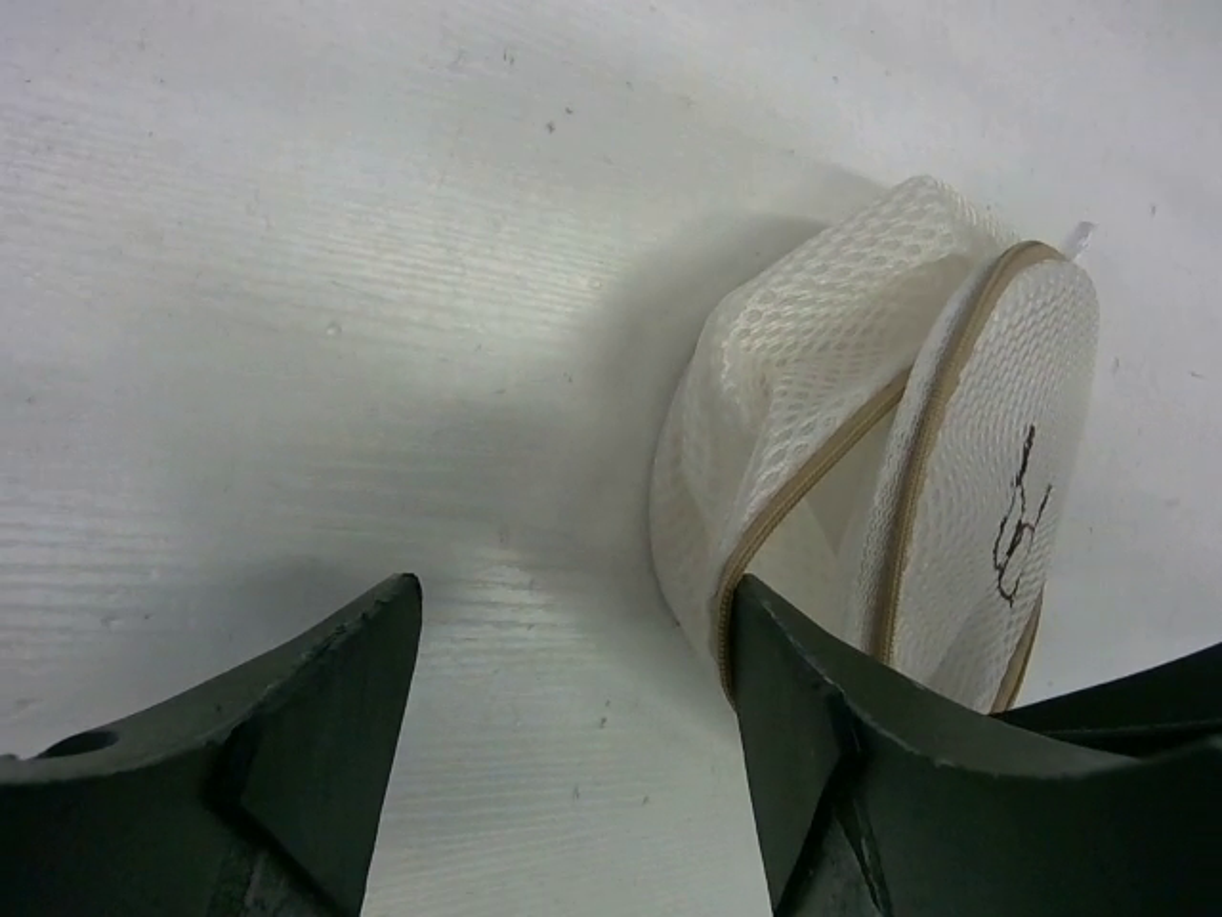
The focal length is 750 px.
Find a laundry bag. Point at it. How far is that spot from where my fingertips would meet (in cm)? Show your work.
Where the fingertips would meet: at (582, 587), depth ≈ 14.8 cm
Laundry bag: at (871, 434), depth ≈ 16.1 cm
Ahead = object depth − fingertip depth = 16.1 − 14.8 = 1.3 cm
Right of the fingertips ≈ 6.2 cm
Down from the fingertips ≈ -3.1 cm
Straight-line distance = √(ahead² + right² + down²) = √(1.3² + 6.2² + (-3.1)²) = 7.1 cm
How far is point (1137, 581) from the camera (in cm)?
33.3
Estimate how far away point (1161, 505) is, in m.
0.335
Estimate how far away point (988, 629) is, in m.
0.185
